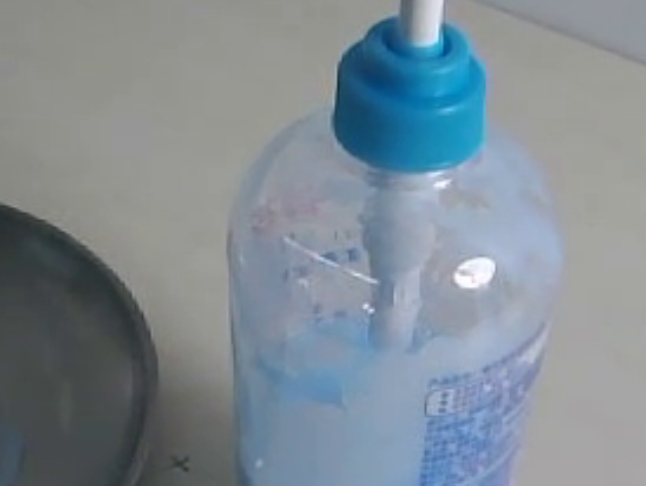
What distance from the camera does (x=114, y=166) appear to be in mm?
575

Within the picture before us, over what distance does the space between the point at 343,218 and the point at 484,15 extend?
0.45 meters

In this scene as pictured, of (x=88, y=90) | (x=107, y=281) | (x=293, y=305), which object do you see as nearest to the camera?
(x=293, y=305)

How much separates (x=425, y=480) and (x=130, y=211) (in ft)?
0.94

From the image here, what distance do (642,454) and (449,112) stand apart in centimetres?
24.3

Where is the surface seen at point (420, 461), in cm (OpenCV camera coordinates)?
(2.4, 5.5, 29.2)

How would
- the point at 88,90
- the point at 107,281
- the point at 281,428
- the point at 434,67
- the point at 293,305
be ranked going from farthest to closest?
1. the point at 88,90
2. the point at 107,281
3. the point at 281,428
4. the point at 293,305
5. the point at 434,67

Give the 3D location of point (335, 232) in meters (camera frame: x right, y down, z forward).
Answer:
(0.003, -0.002, 0.272)

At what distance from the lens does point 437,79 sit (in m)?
0.25

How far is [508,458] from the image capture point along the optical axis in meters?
0.32

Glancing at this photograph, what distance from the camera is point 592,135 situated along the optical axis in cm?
60.7

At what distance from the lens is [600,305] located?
0.51 m

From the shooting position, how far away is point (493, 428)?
29.8cm

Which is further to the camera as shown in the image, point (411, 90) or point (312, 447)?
point (312, 447)

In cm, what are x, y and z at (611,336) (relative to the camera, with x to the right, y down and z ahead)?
(12.5, 4.0, 49.5)

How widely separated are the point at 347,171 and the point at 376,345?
41 mm

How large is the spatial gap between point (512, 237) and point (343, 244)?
0.135 ft

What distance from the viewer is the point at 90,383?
45.8 cm

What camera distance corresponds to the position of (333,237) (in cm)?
27.2

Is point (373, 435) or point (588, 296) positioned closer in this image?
point (373, 435)

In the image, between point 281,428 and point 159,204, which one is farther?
point 159,204

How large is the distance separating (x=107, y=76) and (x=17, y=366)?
20.9 centimetres

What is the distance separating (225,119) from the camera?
60.6 centimetres
